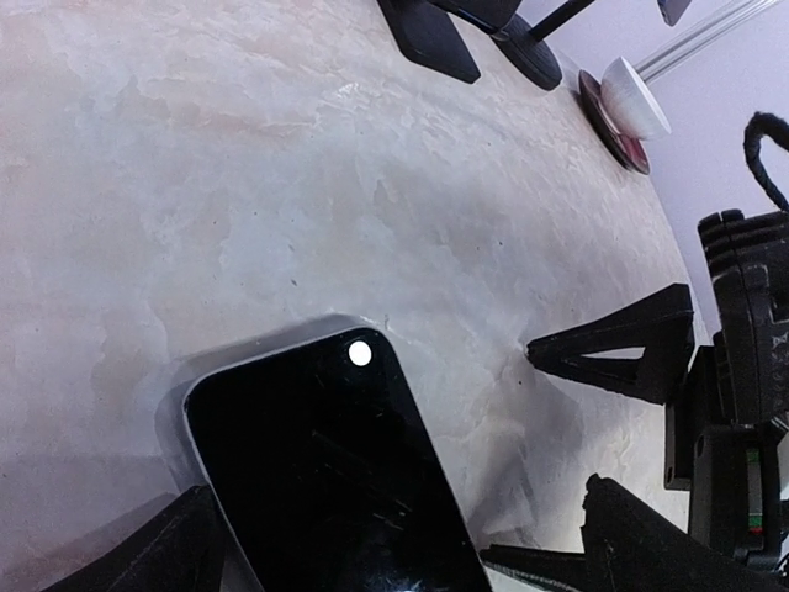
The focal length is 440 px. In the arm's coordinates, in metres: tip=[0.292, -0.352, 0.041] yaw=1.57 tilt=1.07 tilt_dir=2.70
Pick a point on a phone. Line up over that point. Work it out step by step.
Phone: pixel (311, 440)
Where the gripper would land: (340, 510)
Error right in the picture ≈ -0.010 m
Error up in the picture ≈ 0.020 m
Picture right, in the arm's axes = (cos(yaw), sin(yaw)) = (cos(1.57), sin(1.57)) = (0.001, 1.000)
Picture up, in the arm's axes = (-sin(yaw), cos(yaw)) = (-1.000, 0.001)
Move = error right * picture right + error up * picture up = -0.010 * (0.001, 1.000) + 0.020 * (-1.000, 0.001) = (-0.020, -0.010) m
Goal = tip + move = (0.292, -0.352) + (-0.020, -0.010) = (0.272, -0.362) m
Length of the move = sqrt((-0.020)^2 + (-0.010)^2) = 0.022 m
Lined up already (within 0.02 m)? 0.022 >= 0.02, so no
